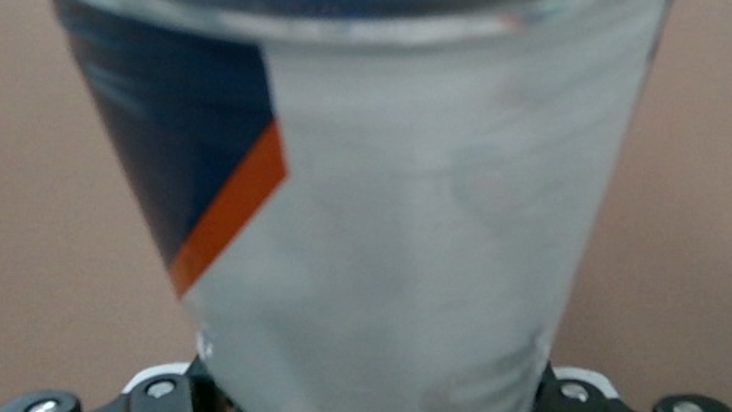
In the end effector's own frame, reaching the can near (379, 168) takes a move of 1 cm to the right, 7 cm up and 9 cm back.
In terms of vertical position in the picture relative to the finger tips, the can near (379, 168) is further up.
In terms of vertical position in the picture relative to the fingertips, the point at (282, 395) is further down.
